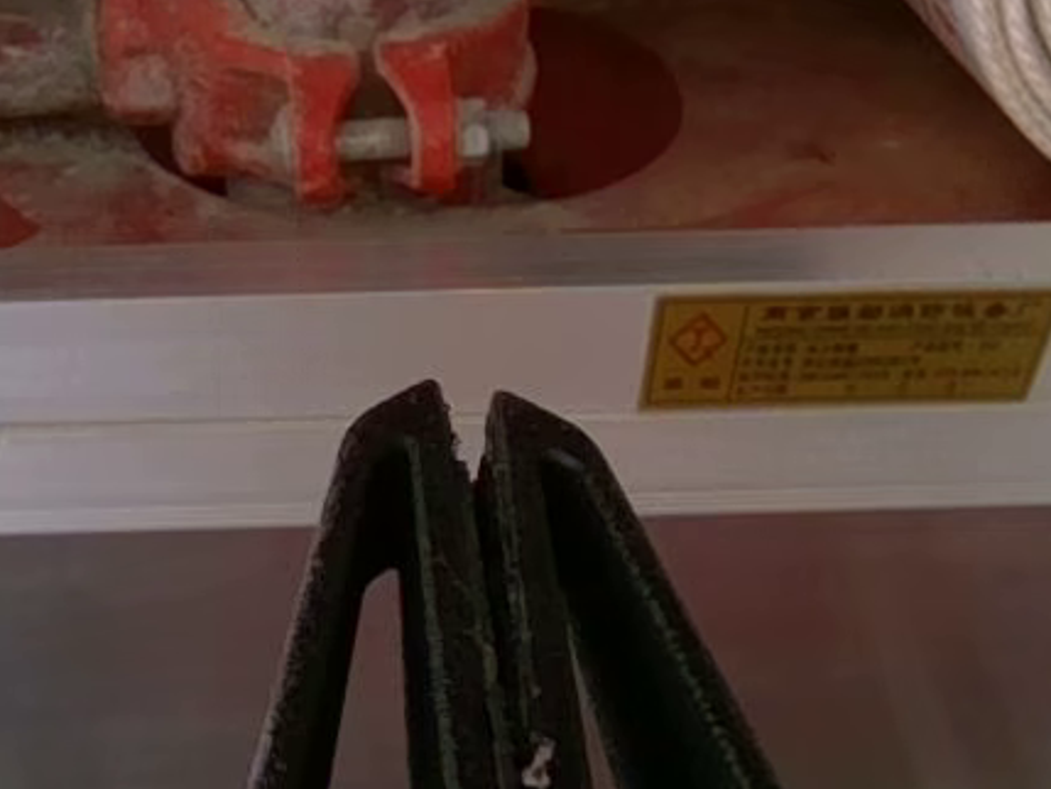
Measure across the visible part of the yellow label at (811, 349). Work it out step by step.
Physical size ≈ 9.1 cm
Opposite edges: (649, 354), (1050, 343)
Size in the image = √((1050 - 649)² + (354 - 343)²) = 401 px
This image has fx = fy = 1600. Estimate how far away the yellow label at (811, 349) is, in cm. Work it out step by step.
Distance from the camera = focal length × physical size / size in the image = 1600 × 9.1 / 401 = 36.3 cm
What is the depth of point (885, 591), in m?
0.422
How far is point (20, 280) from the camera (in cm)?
35.7
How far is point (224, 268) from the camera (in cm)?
35.6
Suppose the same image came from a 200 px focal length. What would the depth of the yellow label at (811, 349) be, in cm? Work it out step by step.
Distance from the camera = focal length × physical size / size in the image = 200 × 9.1 / 401 = 4.5 cm
